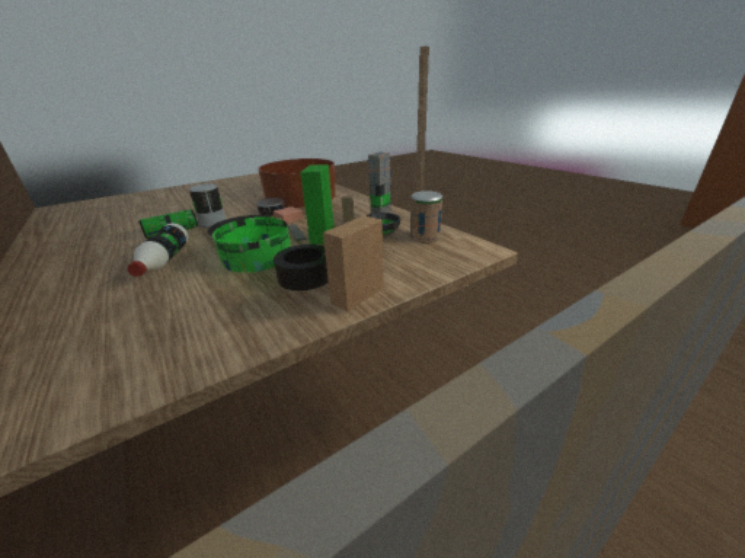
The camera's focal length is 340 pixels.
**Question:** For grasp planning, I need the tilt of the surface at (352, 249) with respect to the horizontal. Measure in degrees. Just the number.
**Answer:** 90

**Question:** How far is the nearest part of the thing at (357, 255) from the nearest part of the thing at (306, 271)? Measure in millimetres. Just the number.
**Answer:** 60

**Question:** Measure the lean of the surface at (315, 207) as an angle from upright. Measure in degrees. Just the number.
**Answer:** 1

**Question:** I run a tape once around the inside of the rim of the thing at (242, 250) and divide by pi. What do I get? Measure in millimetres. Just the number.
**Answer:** 158

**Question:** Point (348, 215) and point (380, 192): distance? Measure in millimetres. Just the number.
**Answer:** 110

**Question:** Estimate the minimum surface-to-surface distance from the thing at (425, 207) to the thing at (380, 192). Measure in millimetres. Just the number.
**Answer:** 113

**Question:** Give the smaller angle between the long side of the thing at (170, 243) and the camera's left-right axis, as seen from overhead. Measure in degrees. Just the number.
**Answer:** 86

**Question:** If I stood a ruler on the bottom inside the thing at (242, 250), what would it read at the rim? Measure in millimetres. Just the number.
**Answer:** 61

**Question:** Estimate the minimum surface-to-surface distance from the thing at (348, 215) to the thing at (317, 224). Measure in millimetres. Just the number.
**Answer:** 58

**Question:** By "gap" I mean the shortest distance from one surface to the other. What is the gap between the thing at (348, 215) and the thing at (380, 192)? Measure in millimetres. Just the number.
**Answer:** 46

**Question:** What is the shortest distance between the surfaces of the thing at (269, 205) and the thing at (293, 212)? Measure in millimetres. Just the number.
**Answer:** 27

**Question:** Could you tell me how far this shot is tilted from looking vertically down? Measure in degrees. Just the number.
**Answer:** 61

